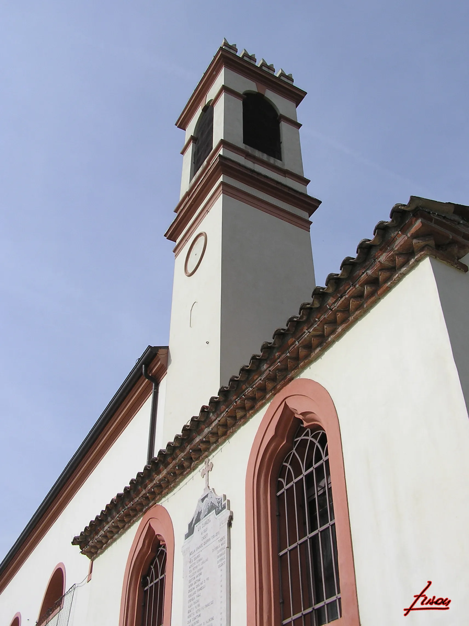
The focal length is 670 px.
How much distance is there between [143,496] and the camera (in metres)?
8.62

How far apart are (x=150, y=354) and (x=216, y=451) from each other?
4867 millimetres

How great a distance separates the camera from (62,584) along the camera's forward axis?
48.2ft

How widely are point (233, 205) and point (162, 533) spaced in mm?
5778

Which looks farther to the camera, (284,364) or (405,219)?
(284,364)

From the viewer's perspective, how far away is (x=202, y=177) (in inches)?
486

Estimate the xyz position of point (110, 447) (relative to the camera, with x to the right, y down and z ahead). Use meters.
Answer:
(-2.57, 2.79, 13.89)

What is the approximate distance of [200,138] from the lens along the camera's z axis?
577 inches

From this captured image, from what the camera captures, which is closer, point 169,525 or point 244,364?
point 169,525

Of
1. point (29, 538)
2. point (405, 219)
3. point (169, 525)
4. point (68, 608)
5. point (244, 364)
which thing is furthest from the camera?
point (29, 538)

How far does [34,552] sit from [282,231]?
11.9 metres

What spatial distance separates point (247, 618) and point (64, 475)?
11.1m

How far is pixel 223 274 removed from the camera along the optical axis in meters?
10.4

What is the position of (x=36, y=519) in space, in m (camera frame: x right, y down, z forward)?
(-5.34, 5.58, 18.05)

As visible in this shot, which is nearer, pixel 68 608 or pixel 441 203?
pixel 441 203

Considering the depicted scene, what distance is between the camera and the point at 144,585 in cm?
852

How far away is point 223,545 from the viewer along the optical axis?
21.1 feet

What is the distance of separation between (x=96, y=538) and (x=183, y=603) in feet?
11.2

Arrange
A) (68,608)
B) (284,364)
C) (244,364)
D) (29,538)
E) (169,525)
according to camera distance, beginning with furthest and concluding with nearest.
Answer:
(29,538), (68,608), (244,364), (169,525), (284,364)

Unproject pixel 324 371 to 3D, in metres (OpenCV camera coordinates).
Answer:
(0.78, 0.50, 5.77)

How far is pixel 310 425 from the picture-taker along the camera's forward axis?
595 centimetres

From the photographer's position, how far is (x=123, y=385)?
42.7ft

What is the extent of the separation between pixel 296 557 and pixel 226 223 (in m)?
6.54
